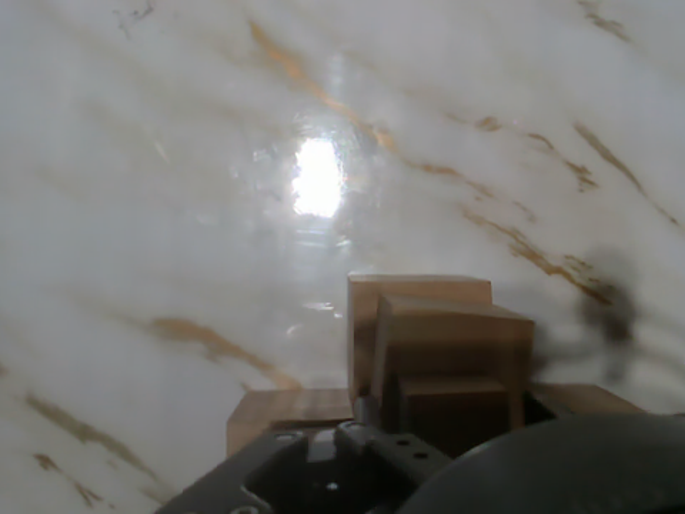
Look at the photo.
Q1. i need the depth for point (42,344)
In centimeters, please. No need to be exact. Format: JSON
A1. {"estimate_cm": 33}

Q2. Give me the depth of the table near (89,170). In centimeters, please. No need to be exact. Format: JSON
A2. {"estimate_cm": 33}

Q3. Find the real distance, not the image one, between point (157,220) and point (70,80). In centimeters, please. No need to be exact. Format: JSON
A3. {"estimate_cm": 8}

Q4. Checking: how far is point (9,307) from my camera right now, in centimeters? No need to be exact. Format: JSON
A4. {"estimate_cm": 33}

